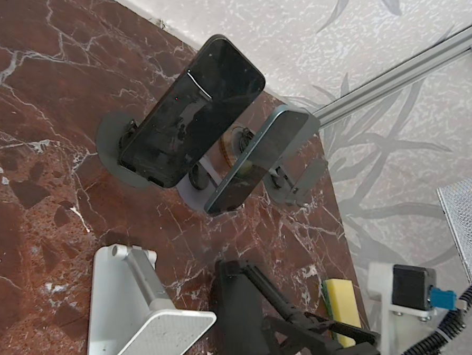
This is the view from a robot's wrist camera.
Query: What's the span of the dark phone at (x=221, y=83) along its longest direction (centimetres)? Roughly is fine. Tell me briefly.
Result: close to 14 cm
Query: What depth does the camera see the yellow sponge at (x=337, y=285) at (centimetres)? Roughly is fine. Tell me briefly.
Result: Around 61 cm.
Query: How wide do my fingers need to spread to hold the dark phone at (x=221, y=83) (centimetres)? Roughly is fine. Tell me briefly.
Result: About 7 cm, judging by the image.
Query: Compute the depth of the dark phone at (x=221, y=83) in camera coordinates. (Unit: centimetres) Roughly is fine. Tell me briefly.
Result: Estimated at 32 cm.
